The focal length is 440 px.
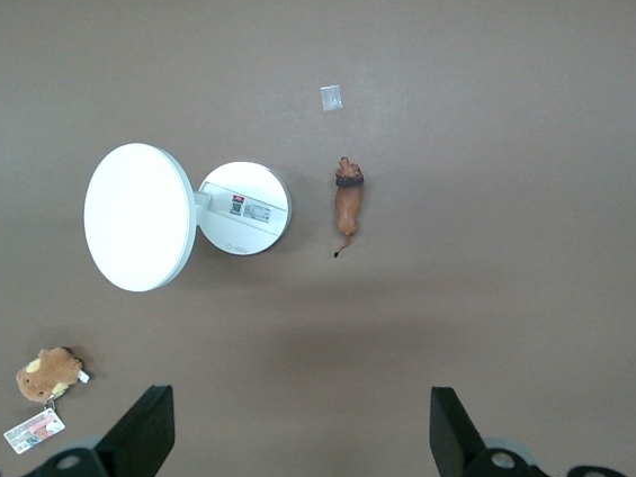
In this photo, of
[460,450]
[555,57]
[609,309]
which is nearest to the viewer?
[460,450]

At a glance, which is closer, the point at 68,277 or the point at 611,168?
the point at 611,168

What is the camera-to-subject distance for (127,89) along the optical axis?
57.4 cm

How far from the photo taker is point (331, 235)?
22.83 inches

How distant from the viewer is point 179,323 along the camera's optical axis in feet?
2.005

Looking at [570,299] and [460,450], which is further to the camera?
[570,299]

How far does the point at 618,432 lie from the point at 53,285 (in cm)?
80.8

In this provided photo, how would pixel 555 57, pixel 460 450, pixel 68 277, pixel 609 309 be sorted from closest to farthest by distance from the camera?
pixel 460 450
pixel 555 57
pixel 609 309
pixel 68 277

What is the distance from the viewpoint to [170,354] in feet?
2.027

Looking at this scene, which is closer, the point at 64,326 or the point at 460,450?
the point at 460,450

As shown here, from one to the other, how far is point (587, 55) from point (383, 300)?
40.3 cm

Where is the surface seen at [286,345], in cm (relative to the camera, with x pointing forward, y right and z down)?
(60.4, -4.3, 14.8)

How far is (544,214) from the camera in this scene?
1.824 ft

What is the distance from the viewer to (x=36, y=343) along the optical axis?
630 mm

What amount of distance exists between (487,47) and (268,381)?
1.732ft

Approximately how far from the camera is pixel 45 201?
0.602 metres

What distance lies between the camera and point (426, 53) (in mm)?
541

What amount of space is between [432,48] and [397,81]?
2.31 inches

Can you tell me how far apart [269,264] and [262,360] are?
5.32 inches

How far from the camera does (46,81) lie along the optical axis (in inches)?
22.85

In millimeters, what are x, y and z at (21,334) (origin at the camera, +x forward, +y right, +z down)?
(630, -421, 137)

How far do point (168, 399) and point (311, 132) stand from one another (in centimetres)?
46.0

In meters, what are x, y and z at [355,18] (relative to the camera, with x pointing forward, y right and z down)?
(0.542, 0.047, -0.277)
